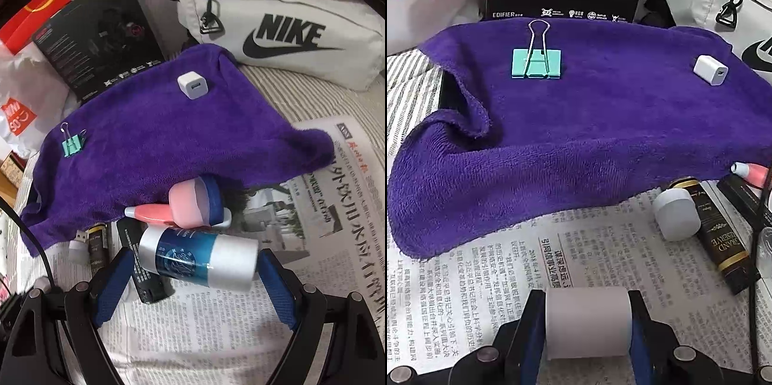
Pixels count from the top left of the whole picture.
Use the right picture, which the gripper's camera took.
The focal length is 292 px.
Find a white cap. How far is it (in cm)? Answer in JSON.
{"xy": [675, 213], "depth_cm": 14.8}
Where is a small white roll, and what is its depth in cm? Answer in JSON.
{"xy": [588, 323], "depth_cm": 9.6}
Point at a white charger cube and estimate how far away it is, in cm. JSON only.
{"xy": [710, 69], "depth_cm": 26.8}
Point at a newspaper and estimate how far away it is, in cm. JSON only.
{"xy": [423, 275], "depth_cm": 12.2}
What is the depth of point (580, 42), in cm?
26.2
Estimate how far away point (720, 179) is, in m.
0.190
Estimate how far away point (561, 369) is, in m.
0.110
